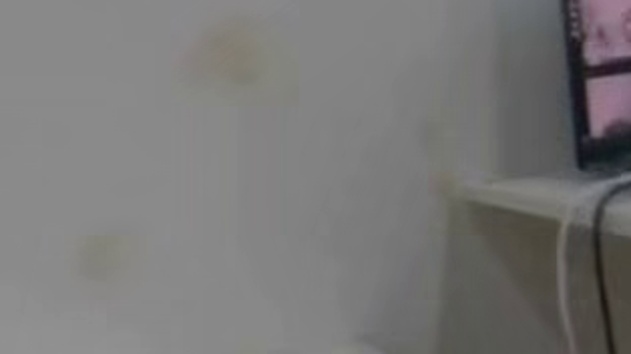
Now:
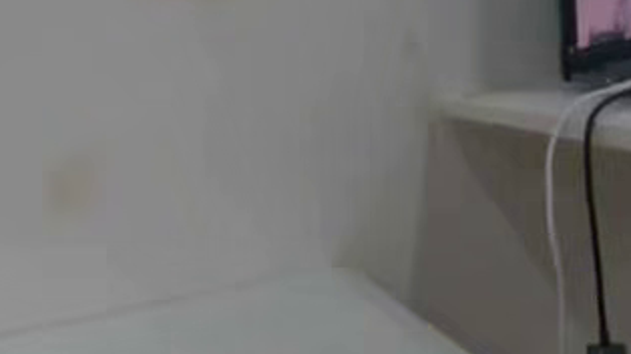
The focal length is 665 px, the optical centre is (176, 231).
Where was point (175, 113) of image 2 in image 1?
[203, 192]
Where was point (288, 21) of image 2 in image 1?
[311, 109]
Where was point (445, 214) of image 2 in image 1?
[467, 296]
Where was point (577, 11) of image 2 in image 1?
[589, 104]
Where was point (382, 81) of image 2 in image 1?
[402, 166]
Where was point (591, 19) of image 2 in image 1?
[604, 112]
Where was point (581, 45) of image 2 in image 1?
[595, 136]
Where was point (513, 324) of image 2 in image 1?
out of view
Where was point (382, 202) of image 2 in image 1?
[404, 282]
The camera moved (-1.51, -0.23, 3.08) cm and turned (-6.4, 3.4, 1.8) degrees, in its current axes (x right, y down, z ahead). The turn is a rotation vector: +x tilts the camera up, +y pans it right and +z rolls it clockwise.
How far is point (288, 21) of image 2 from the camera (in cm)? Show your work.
Match in image 1: (311, 109)
Lens distortion: small
Without the rotation = (311, 109) rotated by (6.4, -3.4, -1.8) degrees = (268, 28)
Disparity in x = 268 − 288 = -20 px
Pixels from centre = 268 − 176 = 92 px
Depth = (focal length × move right − pixels from centre × move ahead) / disparity = (665 × (-1.51) − 92 × 3.08) / (-20) = (-1004.15 − 283.36) / (-20) = -1287.51 / (-20) = 64.4 cm
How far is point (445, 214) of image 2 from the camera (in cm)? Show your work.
Match in image 1: (467, 296)
Lens distortion: small
Without the rotation = (467, 296) rotated by (6.4, -3.4, -1.8) degrees = (421, 213)
Disparity in x = 421 − 445 = -24 px
Pixels from centre = 421 − 176 = 245 px
Depth = (focal length × move right − pixels from centre × move ahead) / disparity = (665 × (-1.51) − 245 × 3.08) / (-24) = (-1004.15 − 754.6) / (-24) = -1758.75 / (-24) = 73.3 cm
